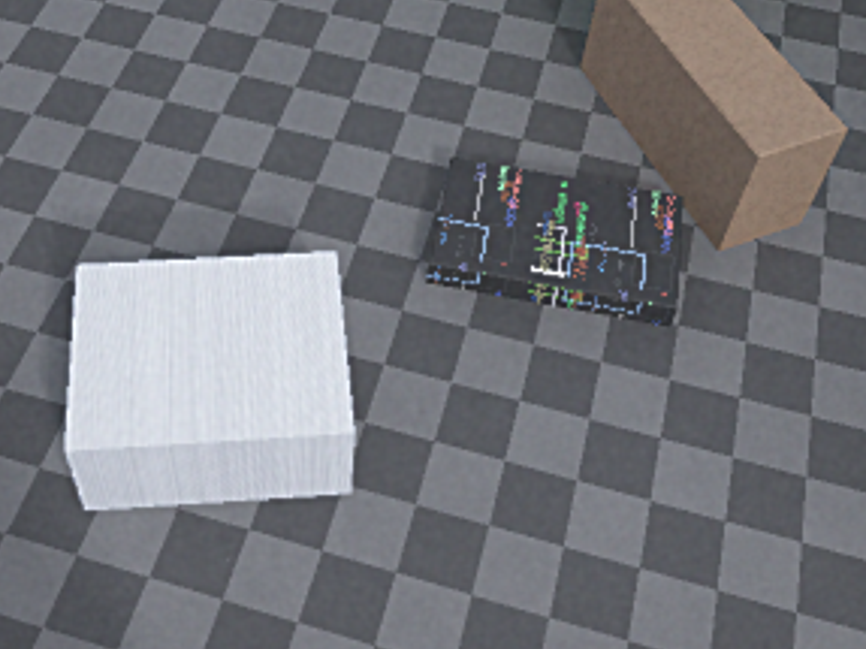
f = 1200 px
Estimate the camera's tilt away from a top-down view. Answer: 35°
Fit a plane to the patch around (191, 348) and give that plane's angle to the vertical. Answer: 90°
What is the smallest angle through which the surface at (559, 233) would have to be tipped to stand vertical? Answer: 90°
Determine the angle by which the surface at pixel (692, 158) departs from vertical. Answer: 0°
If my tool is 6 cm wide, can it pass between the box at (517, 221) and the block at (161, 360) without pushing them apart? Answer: no
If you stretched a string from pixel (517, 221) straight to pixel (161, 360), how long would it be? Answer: 13 cm
